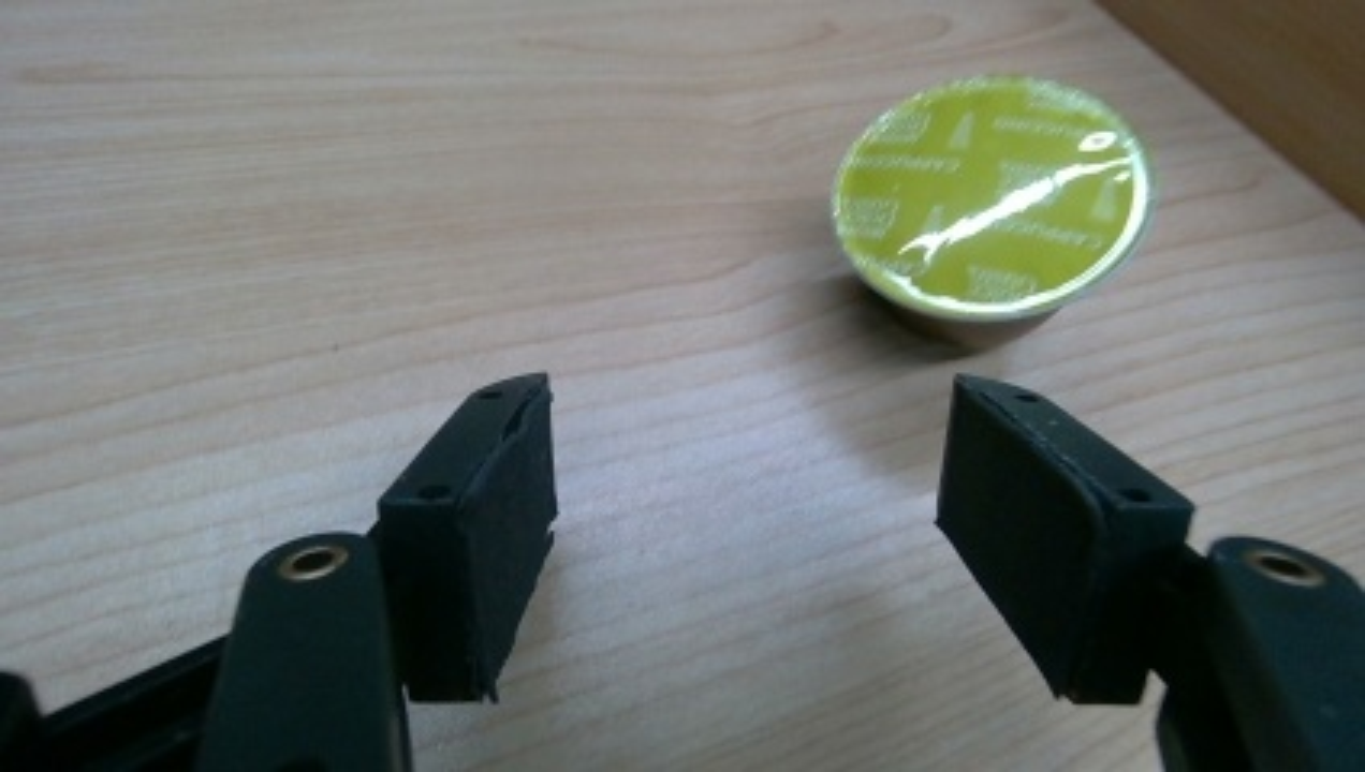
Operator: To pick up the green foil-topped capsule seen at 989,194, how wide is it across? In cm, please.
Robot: 5.2 cm
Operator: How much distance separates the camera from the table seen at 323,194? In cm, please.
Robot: 15.5 cm
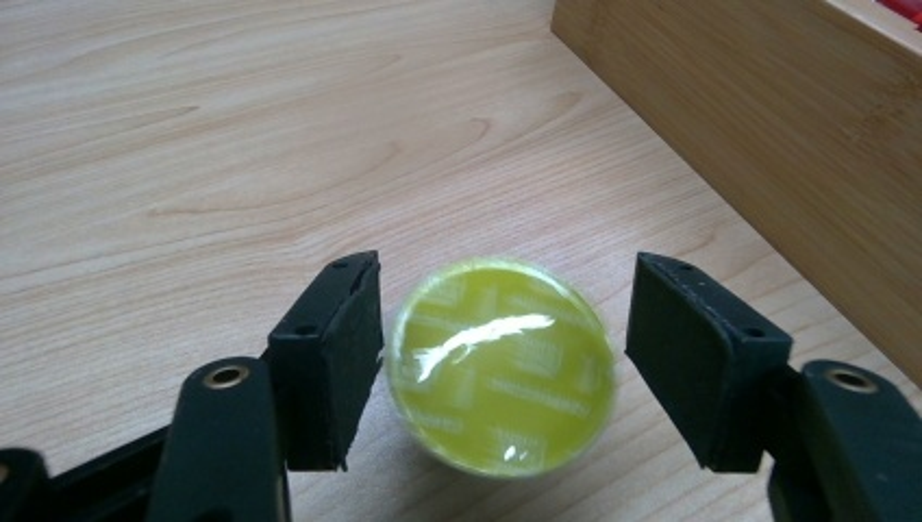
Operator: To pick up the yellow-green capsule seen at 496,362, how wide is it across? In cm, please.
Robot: 4.3 cm
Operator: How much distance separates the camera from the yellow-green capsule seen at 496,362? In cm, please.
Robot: 8.7 cm
